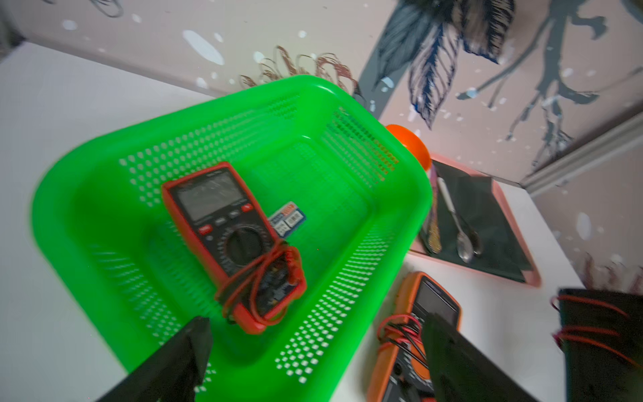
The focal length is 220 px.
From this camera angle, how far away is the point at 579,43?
423mm

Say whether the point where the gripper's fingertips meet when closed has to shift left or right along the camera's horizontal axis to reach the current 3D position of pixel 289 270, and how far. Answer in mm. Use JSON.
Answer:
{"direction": "left", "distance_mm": 27}

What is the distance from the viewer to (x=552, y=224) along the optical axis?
2.171 feet

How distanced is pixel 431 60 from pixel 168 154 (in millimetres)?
470

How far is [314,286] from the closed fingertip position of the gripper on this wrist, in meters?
0.20

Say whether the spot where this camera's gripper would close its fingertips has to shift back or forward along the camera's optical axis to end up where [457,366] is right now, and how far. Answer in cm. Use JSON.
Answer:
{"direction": "back", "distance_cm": 2.1}

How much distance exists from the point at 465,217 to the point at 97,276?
0.56 meters

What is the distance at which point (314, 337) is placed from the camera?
207 millimetres

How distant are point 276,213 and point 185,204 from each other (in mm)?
118

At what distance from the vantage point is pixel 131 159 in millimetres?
205

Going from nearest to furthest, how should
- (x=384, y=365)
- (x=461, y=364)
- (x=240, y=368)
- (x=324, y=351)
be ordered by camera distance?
(x=461, y=364) < (x=324, y=351) < (x=240, y=368) < (x=384, y=365)

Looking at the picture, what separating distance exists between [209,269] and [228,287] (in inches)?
1.07

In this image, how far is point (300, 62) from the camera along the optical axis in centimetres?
41.4

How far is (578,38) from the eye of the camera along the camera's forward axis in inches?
16.39

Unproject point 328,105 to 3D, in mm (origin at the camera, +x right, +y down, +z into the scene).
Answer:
(18, -143, 379)

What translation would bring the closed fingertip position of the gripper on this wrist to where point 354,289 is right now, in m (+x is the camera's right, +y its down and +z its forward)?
(0.038, 0.040, 0.139)

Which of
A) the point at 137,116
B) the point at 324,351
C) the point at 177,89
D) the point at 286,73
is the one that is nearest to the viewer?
the point at 324,351

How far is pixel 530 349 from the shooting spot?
37.6 cm

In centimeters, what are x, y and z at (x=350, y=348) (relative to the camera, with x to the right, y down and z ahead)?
(2.7, 11.3, 18.0)

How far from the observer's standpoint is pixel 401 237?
0.27 metres

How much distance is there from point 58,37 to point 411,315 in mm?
644

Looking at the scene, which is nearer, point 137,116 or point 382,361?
point 382,361

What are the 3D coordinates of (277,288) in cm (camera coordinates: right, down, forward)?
(-3.9, 8.3, 21.8)

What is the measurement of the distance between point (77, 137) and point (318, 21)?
0.37 meters

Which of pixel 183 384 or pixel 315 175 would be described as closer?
pixel 183 384

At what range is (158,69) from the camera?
398mm

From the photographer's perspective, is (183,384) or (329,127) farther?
(329,127)
